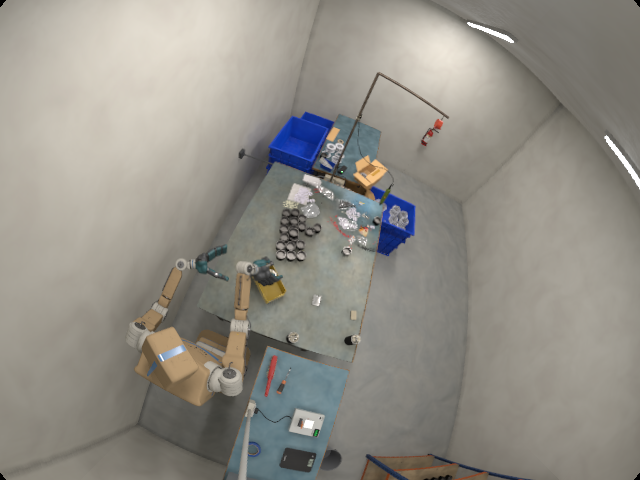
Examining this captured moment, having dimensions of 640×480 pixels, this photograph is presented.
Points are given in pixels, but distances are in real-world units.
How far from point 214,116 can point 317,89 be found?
2186 millimetres

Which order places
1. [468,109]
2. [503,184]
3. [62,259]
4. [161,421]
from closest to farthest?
[62,259] < [161,421] < [468,109] < [503,184]

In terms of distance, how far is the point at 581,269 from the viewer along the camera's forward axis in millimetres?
1299

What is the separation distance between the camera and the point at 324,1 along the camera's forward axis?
1868 millimetres

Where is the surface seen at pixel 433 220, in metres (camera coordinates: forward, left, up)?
(3.520, -1.820, 0.313)

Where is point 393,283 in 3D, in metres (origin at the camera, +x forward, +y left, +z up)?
(2.794, -0.901, -0.533)

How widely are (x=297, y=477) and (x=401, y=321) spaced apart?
2.013 metres

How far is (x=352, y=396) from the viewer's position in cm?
205.3

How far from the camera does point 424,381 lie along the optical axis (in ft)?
7.469

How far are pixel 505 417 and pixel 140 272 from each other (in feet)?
11.568

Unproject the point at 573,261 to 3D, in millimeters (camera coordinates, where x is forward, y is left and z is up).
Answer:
(1425, -2580, -219)

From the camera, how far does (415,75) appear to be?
95.75 inches

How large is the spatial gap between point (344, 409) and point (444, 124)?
384.7 cm

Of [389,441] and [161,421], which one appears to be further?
[389,441]

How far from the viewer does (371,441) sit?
1.832 meters

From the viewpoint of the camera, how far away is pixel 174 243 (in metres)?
1.605

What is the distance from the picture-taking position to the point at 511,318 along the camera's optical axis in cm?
206.3

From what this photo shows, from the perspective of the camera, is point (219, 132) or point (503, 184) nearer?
point (219, 132)

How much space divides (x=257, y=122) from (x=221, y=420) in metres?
3.046

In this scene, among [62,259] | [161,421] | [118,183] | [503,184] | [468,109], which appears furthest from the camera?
[503,184]

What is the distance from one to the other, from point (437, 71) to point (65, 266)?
384.1cm

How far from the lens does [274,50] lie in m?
1.732

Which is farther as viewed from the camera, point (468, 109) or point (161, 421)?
point (468, 109)
